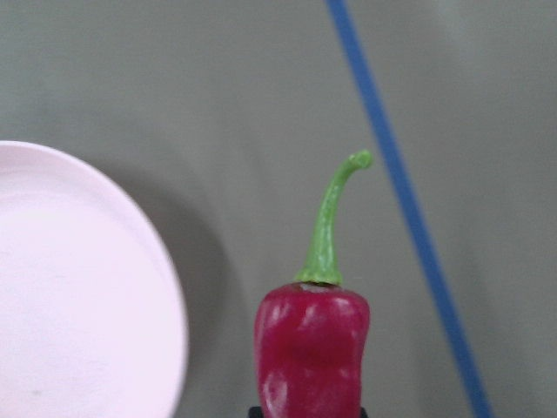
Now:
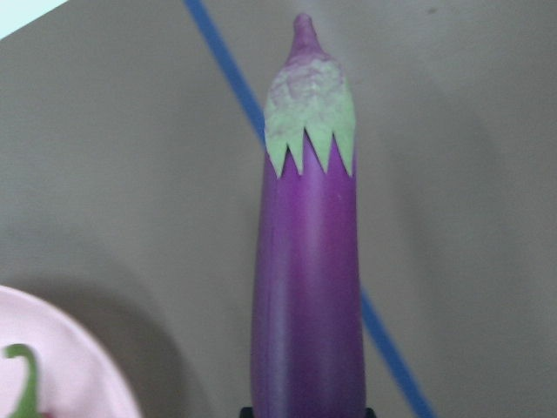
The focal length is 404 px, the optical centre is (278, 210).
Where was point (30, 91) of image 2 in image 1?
out of view
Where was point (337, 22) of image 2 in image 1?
out of view
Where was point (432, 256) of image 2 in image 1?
out of view
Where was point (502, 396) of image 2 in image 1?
out of view
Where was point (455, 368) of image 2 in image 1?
out of view
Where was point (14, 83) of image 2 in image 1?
out of view
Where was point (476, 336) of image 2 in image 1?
out of view
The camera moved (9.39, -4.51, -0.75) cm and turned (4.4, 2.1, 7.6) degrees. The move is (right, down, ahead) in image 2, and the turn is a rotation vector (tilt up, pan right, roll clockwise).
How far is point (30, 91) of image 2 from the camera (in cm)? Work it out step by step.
Match in image 1: out of view, so can't triangulate
Depth by eye ≈ 25.5 cm
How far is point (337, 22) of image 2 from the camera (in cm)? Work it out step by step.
Match in image 1: out of view, so can't triangulate
Depth by eye ≈ 24.1 cm
